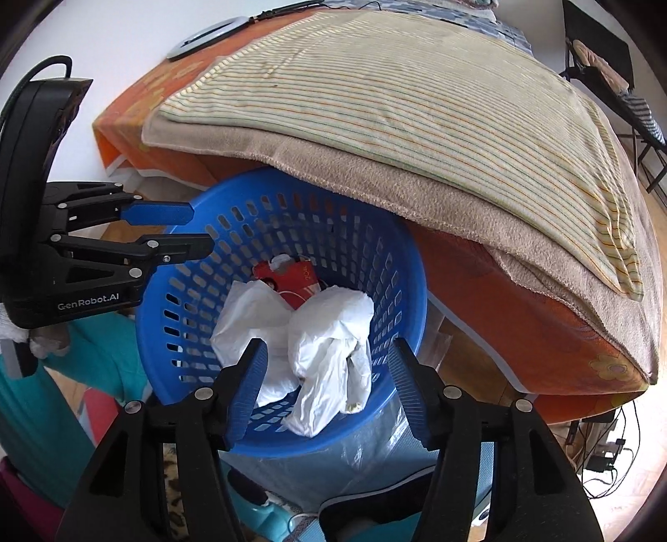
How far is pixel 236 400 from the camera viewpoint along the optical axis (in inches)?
2.92

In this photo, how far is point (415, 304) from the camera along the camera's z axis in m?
0.168

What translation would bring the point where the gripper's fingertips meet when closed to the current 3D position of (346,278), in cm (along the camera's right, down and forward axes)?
(2.6, -3.5, 24.7)

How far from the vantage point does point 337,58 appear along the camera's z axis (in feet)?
0.678

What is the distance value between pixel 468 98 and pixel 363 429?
446 millimetres

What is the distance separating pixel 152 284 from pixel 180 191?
510 millimetres

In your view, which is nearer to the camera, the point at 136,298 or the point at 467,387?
the point at 136,298

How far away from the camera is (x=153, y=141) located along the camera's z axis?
8.67 inches

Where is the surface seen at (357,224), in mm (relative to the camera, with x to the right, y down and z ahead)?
(29, -52, 249)

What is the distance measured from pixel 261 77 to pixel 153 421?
29.9 centimetres

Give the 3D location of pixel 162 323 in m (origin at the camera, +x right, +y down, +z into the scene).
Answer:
(-0.161, 0.045, 0.209)

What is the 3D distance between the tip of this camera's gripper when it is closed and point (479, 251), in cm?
10.2

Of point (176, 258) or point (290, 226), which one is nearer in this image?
point (176, 258)

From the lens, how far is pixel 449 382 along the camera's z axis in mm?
363

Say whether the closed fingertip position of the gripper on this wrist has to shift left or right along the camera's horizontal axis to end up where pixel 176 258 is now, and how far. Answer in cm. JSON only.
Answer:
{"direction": "left", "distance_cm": 9.1}

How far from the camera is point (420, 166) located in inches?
5.38

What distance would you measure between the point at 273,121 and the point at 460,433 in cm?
20.9

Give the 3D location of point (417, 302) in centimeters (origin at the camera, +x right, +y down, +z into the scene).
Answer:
(6.1, 1.7, 16.8)

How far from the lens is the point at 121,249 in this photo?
9.9 cm

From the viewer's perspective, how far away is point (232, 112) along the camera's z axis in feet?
0.586

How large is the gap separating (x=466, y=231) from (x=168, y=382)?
0.244 metres

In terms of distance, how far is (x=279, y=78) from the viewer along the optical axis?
0.656ft

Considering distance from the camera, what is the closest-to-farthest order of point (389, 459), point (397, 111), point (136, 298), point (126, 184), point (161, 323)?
1. point (136, 298)
2. point (397, 111)
3. point (161, 323)
4. point (389, 459)
5. point (126, 184)

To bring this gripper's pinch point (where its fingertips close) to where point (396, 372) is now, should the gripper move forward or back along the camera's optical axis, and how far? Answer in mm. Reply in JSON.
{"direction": "back", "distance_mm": 27}

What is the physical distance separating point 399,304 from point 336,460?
30.2 cm

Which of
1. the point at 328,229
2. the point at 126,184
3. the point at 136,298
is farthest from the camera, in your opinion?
the point at 126,184
